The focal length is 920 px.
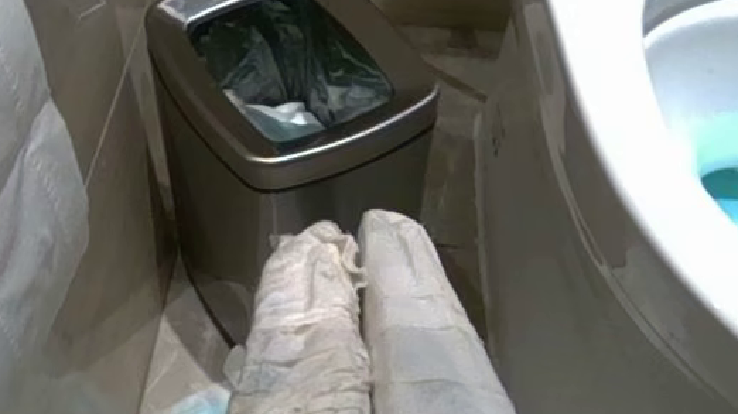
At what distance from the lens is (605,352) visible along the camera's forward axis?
57.9 centimetres

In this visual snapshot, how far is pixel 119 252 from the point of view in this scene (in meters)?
0.751

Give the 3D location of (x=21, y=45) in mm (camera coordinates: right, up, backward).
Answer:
(-109, 50, -283)

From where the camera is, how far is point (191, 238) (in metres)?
0.848

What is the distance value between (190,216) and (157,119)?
103 millimetres

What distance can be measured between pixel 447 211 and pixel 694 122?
0.356 m

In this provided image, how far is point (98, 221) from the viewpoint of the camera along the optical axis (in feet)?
2.271

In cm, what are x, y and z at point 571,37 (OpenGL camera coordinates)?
(11.6, 9.7, -56.6)

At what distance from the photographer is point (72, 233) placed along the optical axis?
1.123 feet

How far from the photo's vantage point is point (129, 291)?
2.591 feet

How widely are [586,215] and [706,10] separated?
0.756 feet

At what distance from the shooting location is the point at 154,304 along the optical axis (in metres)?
0.887

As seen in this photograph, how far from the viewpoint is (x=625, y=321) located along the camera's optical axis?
1.673ft

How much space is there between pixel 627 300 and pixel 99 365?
1.382 feet

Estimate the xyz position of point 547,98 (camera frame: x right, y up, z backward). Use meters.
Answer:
(0.105, 0.064, -0.579)

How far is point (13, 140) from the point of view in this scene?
28.5 cm

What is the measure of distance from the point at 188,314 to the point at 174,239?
8.2cm
